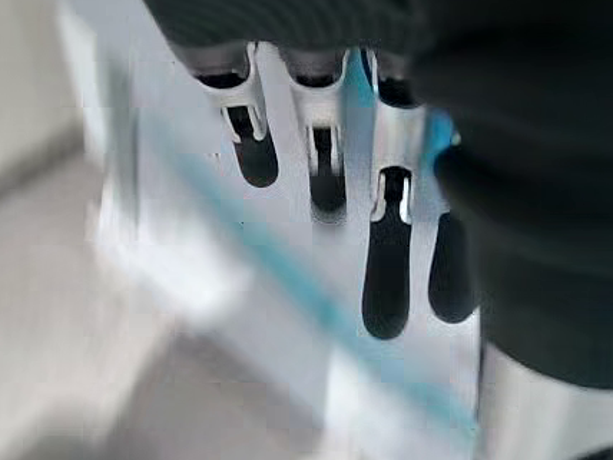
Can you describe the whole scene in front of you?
Several silvery clip-like parts with rounded black tips hang down from a dark shape at the top, and a large black rounded form fills the right side. Behind them is a pale surface crossed by a diagonal blue stripe. The lower left is a blurred area of white, grey and beige.

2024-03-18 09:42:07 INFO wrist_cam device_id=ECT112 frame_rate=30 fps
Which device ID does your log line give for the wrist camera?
The log line gives the device ID as ECT112.

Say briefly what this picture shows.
It is a blurry close-up of silvery clip-like parts with black rounded ends in front of a pale surface with a blue stripe.

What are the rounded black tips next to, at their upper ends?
The rounded black tips are just below silvery clip-like parts.

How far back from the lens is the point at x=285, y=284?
31.3 centimeters

